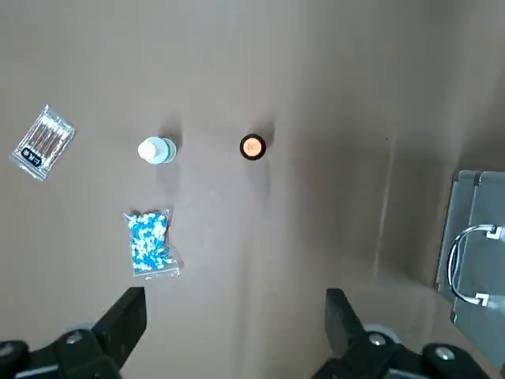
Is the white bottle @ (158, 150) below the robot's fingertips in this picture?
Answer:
no
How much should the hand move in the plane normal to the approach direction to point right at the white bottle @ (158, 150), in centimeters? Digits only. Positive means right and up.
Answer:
(-15.7, 7.7)
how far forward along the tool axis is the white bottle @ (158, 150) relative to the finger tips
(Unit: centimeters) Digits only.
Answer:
36.6
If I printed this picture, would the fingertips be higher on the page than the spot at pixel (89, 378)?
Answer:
yes
